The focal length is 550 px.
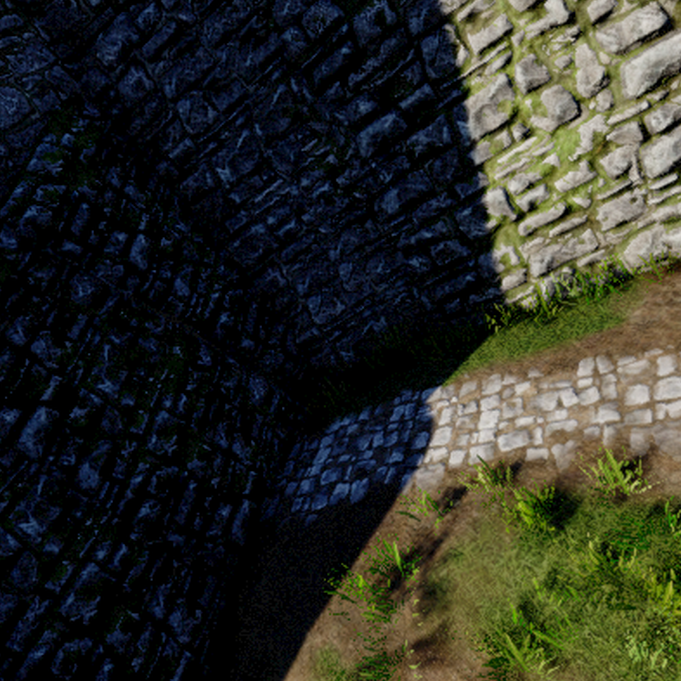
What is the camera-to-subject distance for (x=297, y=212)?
954 centimetres

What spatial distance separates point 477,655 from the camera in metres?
5.24

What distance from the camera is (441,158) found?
8.41 metres

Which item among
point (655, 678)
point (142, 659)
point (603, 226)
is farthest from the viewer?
point (603, 226)

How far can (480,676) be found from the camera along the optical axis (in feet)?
16.3

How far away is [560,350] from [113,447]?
614cm

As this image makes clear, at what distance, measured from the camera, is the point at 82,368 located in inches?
288

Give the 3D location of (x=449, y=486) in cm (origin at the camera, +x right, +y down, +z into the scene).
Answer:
(133, 180, 675)

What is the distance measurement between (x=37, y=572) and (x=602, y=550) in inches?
232

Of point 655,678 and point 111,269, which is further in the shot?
point 111,269

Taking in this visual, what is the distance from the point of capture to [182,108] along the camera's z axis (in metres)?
9.23

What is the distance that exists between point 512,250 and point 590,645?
5535 millimetres

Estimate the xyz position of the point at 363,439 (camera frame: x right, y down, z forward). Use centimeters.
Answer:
(34, 154, 848)

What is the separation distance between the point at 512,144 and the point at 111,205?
6.02 metres

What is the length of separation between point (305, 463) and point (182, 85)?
6.41m

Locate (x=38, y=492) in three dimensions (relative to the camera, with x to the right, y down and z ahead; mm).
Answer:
(-3526, 1793, 6352)

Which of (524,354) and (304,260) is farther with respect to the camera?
(304,260)

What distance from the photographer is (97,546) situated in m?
6.54

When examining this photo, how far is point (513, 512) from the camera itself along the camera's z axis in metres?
5.76

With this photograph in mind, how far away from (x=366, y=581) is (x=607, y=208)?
6.03 m

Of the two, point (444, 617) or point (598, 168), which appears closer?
point (444, 617)

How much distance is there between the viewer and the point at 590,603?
4.98m

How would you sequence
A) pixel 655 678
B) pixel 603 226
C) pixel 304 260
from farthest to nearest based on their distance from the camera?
pixel 304 260
pixel 603 226
pixel 655 678
